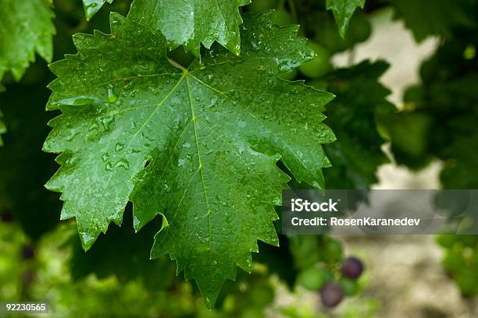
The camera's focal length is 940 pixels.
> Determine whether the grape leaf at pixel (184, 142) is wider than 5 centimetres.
Yep
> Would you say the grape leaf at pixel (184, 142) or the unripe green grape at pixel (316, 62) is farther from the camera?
The unripe green grape is more distant.
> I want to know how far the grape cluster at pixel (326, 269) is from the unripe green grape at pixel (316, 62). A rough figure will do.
That's roughly 14 centimetres.
